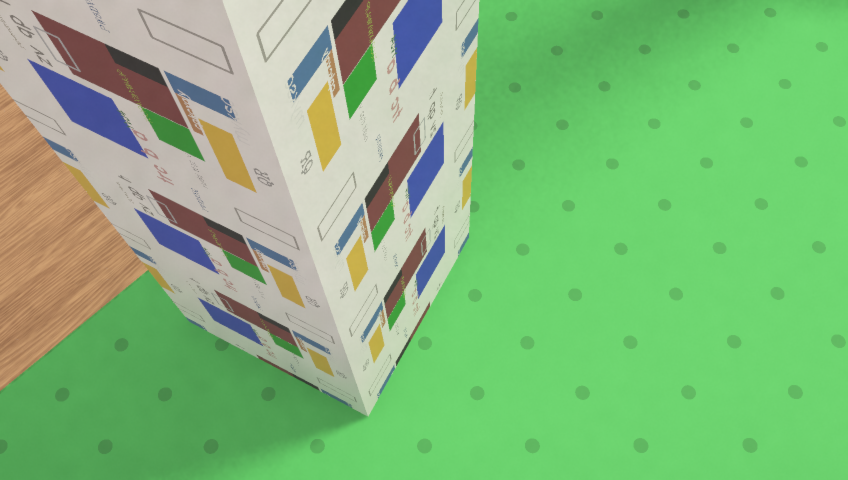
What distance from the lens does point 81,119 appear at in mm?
173

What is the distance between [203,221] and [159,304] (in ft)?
0.44

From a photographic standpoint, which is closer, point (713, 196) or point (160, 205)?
point (160, 205)

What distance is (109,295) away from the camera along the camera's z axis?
1.25m

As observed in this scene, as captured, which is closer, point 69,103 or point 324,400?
point 69,103

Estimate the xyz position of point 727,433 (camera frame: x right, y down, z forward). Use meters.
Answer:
(0.100, 0.064, 0.289)

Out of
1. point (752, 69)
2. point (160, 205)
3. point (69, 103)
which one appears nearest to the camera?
point (69, 103)

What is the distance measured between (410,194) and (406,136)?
0.089ft

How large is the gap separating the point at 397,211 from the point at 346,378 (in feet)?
0.21

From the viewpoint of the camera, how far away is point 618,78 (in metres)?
0.35

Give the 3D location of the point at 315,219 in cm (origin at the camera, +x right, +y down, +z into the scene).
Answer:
(-2.1, -0.4, 16.7)

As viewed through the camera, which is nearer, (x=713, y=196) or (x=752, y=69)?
(x=713, y=196)

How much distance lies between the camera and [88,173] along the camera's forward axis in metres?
0.21

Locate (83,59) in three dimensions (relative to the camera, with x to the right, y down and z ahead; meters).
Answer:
(-0.057, -0.030, 0.145)

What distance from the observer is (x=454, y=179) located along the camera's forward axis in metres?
0.26

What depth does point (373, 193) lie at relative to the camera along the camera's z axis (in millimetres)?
193

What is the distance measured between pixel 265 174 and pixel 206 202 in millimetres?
35

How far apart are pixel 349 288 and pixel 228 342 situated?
0.370 feet

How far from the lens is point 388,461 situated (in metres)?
0.29

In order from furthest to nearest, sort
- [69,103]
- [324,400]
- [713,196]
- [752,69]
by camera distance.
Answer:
[752,69] > [713,196] > [324,400] > [69,103]

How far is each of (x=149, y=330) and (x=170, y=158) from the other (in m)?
0.16

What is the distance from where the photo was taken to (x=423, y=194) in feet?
0.77

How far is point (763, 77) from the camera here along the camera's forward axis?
13.70 inches
